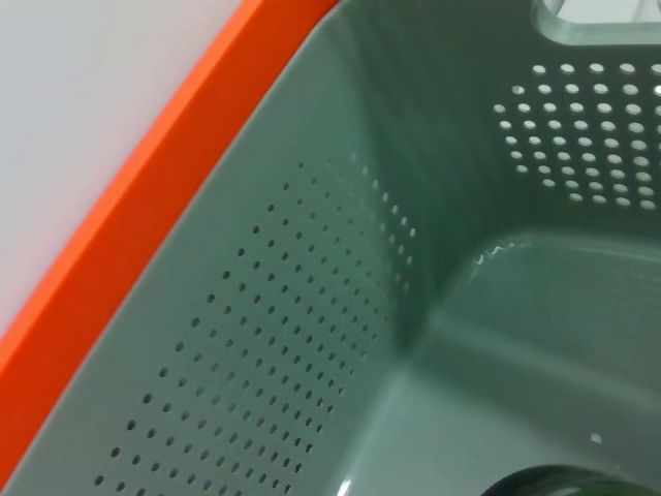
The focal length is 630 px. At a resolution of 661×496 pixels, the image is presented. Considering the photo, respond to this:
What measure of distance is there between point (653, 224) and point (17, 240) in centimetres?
25.5

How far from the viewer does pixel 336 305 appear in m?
0.282

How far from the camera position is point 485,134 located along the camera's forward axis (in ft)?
0.898

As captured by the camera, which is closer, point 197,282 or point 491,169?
point 197,282

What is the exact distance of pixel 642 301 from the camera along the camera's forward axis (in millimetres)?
289

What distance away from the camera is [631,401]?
0.892 feet

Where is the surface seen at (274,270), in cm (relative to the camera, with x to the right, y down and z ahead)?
(-1.9, 0.7, 24.5)

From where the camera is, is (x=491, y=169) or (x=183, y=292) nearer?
(x=183, y=292)

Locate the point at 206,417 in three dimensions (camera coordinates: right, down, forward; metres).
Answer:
(-0.045, 0.064, 0.242)

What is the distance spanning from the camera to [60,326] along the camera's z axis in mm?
189

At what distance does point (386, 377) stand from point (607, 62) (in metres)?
0.181

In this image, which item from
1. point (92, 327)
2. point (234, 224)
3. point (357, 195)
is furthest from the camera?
point (357, 195)

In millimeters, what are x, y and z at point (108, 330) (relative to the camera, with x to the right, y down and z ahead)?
(-68, 25, 201)

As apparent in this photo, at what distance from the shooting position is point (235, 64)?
20.4 cm

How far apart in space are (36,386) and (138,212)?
2.37 inches

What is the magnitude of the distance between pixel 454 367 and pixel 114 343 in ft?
0.582

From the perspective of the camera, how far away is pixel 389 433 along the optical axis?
317mm

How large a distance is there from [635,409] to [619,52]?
15.0cm

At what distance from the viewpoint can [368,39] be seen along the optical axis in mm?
233

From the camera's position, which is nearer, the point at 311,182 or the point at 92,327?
the point at 92,327

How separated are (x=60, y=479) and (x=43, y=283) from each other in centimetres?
6.6

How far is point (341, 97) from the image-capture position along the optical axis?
0.789 feet

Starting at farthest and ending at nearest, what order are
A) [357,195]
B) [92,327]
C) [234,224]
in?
[357,195]
[234,224]
[92,327]
